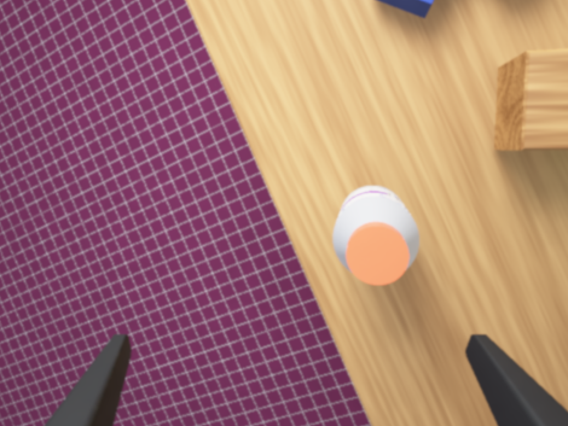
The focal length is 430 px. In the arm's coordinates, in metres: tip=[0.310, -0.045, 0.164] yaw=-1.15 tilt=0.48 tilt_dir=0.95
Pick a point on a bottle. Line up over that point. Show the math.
Bottle: at (375, 239)
Going straight down, the gripper lands at: (341, 215)
Offset right in the picture ≈ 0.019 m
Offset up in the picture ≈ -0.005 m
Picture right, in the arm's axes = (cos(yaw), sin(yaw)) = (cos(-1.15), sin(-1.15)) = (0.408, -0.913)
Picture up, in the arm's axes = (-sin(yaw), cos(yaw)) = (0.913, 0.408)
Move = offset right × picture right + offset up × picture up = 0.019 × (0.408, -0.913) + (-0.005) × (0.913, 0.408) = (0.003, -0.019) m
Goal = tip + move = (0.310, -0.045) + (0.003, -0.019) = (0.313, -0.064) m
Length of the move = √(0.003² + (-0.019)²) = 0.019 m
Lined up to begin with (within 0.02 m)? 0.019 < 0.02, so yes
